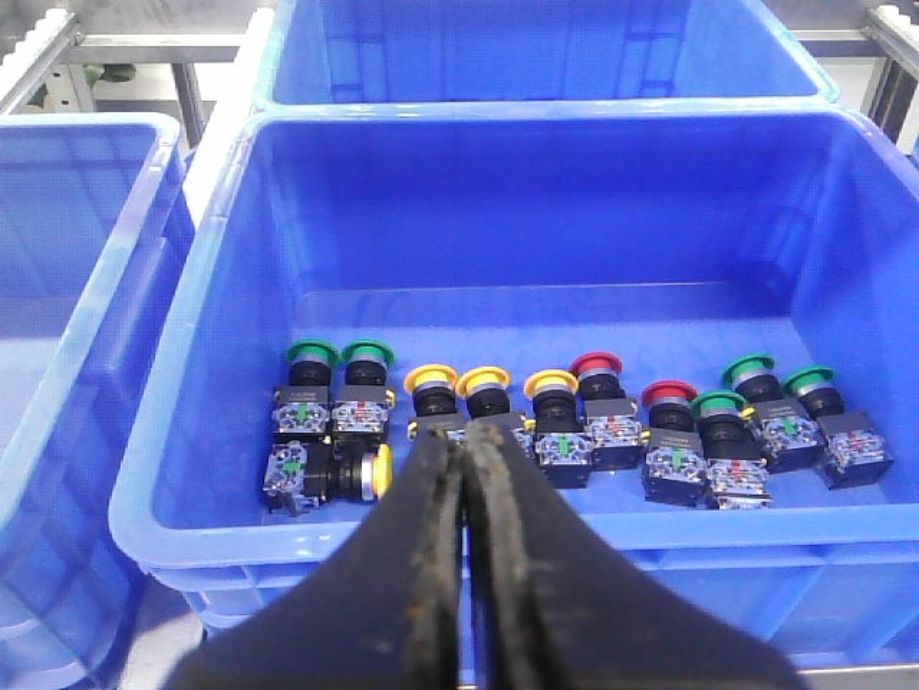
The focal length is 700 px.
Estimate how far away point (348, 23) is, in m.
0.750
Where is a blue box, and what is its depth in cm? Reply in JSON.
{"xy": [681, 240], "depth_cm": 56.6}
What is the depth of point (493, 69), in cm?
79.3
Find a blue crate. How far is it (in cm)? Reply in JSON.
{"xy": [336, 51], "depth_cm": 76.9}
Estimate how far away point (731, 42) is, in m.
0.661
